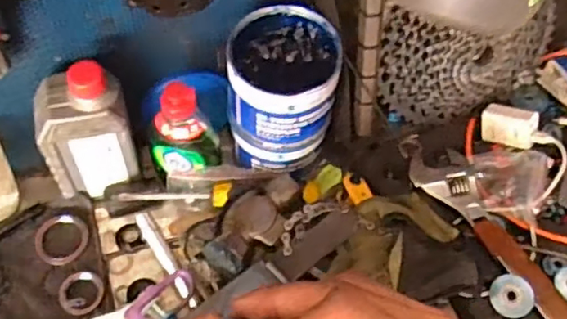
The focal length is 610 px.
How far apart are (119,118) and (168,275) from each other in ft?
0.53

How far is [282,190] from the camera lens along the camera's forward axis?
1.948 feet

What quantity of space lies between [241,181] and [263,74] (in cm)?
11.5

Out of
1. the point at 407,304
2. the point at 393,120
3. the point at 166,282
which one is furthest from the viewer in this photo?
the point at 393,120

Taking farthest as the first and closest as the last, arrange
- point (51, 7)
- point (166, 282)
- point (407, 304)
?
1. point (166, 282)
2. point (51, 7)
3. point (407, 304)

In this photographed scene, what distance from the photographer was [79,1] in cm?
51.0

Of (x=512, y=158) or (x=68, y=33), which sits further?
(x=512, y=158)

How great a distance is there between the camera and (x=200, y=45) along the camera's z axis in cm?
60.4

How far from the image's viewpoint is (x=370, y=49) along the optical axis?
1.822 ft

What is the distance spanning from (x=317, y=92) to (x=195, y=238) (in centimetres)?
19.8

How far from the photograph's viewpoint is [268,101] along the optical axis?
52.7 centimetres

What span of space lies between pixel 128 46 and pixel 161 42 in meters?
0.03

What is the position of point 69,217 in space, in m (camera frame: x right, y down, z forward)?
(-0.216, 0.059, 0.619)

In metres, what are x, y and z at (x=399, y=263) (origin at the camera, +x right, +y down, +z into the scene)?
(0.099, 0.089, 0.525)

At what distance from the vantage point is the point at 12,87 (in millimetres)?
562

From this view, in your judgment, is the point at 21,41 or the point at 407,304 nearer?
the point at 407,304

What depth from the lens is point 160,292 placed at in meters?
0.59

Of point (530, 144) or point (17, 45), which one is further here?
point (530, 144)

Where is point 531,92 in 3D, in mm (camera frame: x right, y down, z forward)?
(275, -75, 680)

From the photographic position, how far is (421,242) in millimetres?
547

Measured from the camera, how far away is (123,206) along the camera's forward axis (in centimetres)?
62.6

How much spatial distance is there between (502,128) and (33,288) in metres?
0.50

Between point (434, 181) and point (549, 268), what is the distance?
0.420ft
